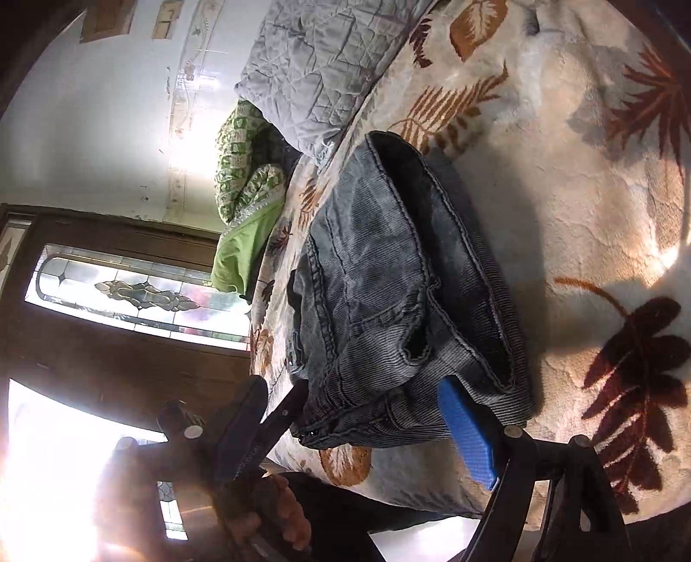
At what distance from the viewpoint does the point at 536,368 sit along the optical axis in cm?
9.8

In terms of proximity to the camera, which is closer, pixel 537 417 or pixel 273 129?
pixel 537 417

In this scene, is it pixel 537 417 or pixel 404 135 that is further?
pixel 404 135

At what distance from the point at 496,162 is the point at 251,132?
2.218 ft

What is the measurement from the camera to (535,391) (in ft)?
0.317

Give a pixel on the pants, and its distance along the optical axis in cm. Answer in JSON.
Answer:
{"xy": [389, 294], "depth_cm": 14.6}

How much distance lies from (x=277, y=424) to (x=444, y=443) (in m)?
0.120

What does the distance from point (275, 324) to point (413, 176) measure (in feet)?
1.564

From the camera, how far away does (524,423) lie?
0.096 m

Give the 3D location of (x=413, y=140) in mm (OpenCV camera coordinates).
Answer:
(65, -170, 232)

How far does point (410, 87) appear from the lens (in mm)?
247

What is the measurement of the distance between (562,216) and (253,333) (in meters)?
0.780

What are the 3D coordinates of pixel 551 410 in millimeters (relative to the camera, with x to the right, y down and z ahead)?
(91, 48, 87)

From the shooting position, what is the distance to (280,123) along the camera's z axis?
44.4 centimetres

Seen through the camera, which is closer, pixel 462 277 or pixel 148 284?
pixel 462 277

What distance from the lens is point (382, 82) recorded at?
31.1cm

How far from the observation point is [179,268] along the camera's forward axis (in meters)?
1.069

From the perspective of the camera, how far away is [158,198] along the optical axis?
1020mm
